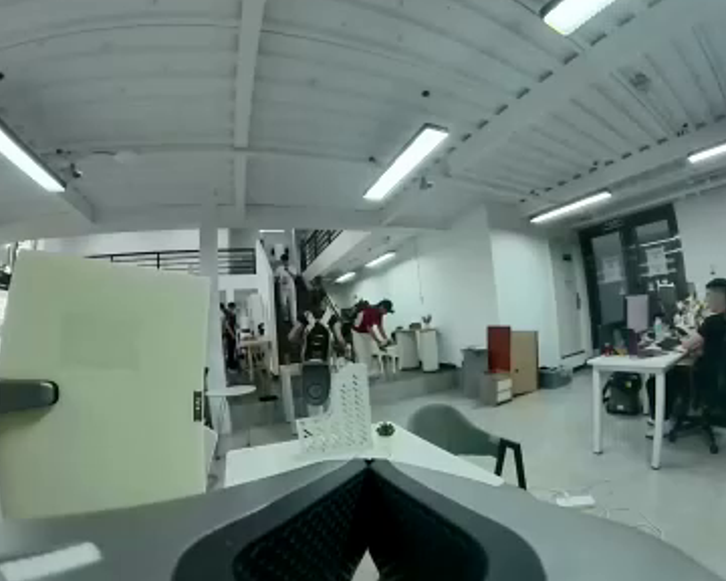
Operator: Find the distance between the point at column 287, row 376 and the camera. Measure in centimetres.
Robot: 337.5 centimetres
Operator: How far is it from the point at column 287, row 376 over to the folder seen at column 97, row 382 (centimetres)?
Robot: 330.6 centimetres
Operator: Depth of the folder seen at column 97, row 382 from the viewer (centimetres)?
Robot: 24.9 centimetres
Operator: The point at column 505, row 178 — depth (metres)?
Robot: 3.563 metres
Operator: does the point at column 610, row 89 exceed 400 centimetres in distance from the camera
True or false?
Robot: false
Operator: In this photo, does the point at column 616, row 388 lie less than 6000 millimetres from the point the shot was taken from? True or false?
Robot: true
